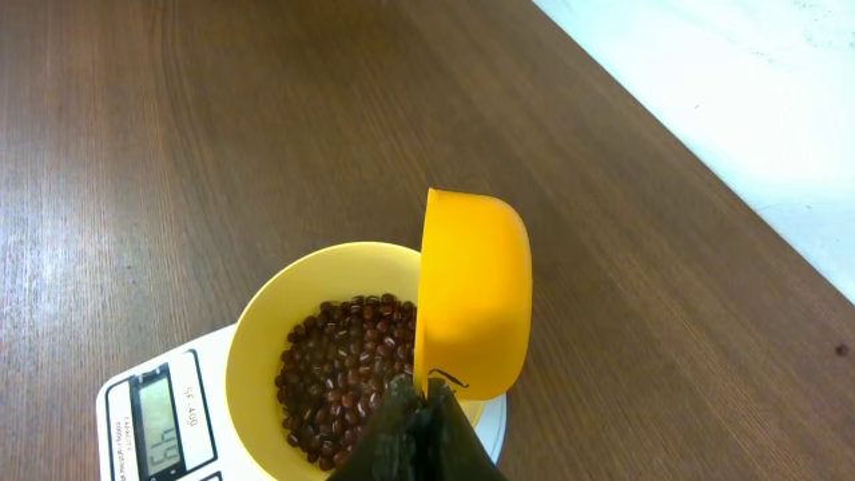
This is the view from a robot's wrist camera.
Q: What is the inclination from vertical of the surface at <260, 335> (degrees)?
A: 21
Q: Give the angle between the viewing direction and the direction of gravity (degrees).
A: 33
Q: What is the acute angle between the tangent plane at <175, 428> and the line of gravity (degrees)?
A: 81
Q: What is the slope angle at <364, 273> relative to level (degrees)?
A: 76
